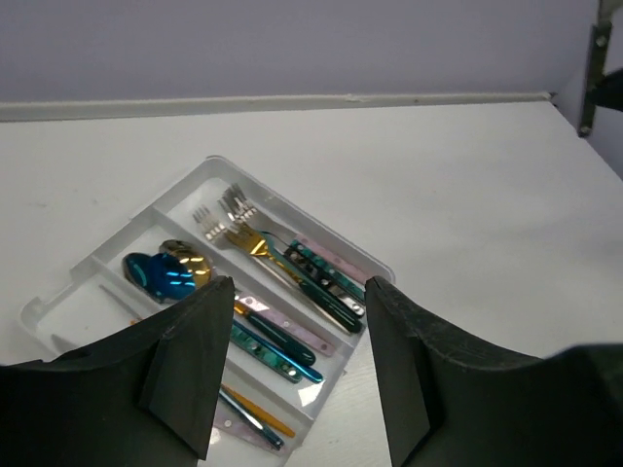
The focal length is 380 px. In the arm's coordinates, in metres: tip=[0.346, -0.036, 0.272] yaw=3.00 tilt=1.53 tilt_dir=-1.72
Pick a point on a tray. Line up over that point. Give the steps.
Tray: at (81, 315)
Where the gripper would land: (247, 413)
Offset right in the image ≈ -0.164 m
Offset up in the image ≈ 0.079 m
Image right, in the arm's axes = (cos(yaw), sin(yaw)) = (cos(3.00), sin(3.00)) = (-0.990, 0.141)
Image up, in the arm's axes = (-sin(yaw), cos(yaw)) = (-0.141, -0.990)
Move = offset right × image right + offset up × image up = -0.164 × (-0.990, 0.141) + 0.079 × (-0.141, -0.990) = (0.151, -0.101) m
New position = tip + move = (0.346, -0.036) + (0.151, -0.101) = (0.497, -0.137) m
Distance to move = √(0.151² + (-0.101)²) = 0.182 m
Lined up to begin with (within 0.02 m)? 0.182 ≥ 0.02, so no
